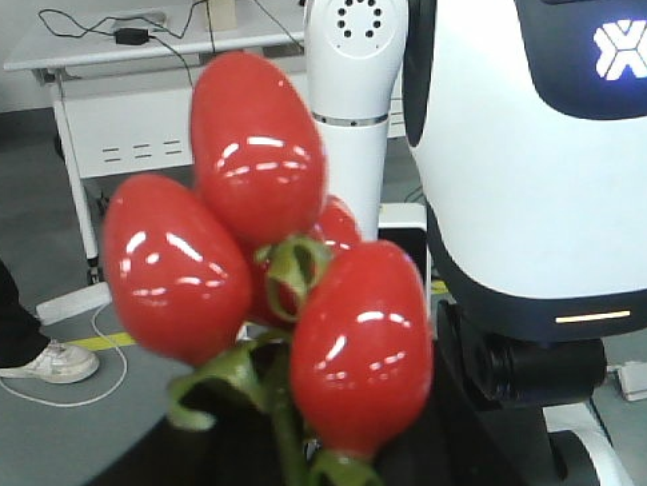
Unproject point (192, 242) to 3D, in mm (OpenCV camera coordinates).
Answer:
(-17, 0, 87)

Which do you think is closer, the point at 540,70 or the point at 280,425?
the point at 280,425

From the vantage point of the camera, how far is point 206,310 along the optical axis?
0.285 ft

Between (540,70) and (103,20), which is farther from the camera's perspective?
(103,20)

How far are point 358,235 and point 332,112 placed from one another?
1.858 ft

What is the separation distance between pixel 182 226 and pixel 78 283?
2.366 meters

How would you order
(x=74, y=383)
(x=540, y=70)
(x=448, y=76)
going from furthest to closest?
1. (x=74, y=383)
2. (x=448, y=76)
3. (x=540, y=70)

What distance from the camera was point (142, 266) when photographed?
0.279ft

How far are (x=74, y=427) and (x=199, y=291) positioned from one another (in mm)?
1842

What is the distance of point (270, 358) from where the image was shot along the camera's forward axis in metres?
0.094

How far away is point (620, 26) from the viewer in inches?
21.67

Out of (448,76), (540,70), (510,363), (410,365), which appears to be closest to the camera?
(410,365)

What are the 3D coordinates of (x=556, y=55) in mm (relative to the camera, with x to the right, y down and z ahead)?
(198, -159, 553)

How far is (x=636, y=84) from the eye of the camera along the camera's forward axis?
55.8 centimetres

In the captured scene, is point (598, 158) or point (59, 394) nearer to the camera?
point (598, 158)

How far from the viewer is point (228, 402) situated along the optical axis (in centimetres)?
9.4

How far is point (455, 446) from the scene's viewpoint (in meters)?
0.092

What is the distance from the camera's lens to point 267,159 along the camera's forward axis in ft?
0.294

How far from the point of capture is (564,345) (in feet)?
2.695

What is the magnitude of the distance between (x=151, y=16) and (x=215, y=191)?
2.207m

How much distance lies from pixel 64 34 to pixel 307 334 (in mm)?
2212

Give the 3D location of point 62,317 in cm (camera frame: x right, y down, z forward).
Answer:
(-82.8, 23.3, 211.9)

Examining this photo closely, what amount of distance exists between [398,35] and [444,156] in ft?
0.412
